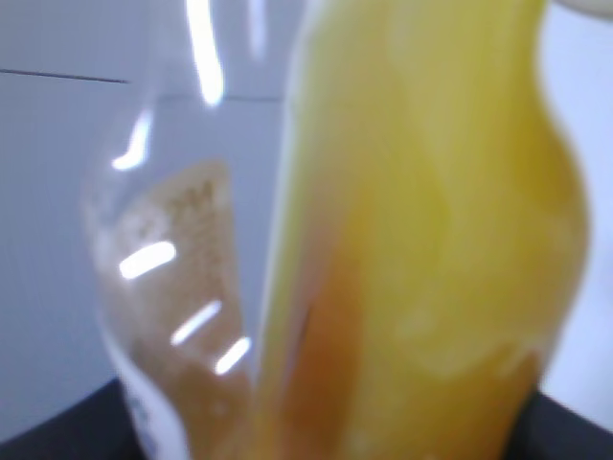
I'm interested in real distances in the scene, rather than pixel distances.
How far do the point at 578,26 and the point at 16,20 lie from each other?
1.304 feet

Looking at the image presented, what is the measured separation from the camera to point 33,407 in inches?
14.86

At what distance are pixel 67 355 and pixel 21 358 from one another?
3.3 centimetres

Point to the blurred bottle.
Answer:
(421,241)

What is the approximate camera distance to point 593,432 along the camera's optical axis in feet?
0.22

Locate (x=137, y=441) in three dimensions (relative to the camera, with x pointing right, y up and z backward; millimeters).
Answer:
(-24, -31, -66)

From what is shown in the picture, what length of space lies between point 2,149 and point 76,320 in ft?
0.49

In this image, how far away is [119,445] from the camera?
0.206 ft

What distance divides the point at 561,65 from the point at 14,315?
1.340ft

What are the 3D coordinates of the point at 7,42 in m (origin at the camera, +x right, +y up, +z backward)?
(-0.240, 0.138, -0.376)

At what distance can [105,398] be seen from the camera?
0.08 meters

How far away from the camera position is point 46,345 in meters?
0.39

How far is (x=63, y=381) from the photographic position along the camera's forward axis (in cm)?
38.8

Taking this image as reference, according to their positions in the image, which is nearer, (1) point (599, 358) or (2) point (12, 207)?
(1) point (599, 358)

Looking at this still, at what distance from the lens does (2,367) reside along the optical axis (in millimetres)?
374

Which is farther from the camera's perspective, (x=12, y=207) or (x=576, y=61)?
(x=12, y=207)

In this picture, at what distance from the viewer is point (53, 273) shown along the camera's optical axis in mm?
378
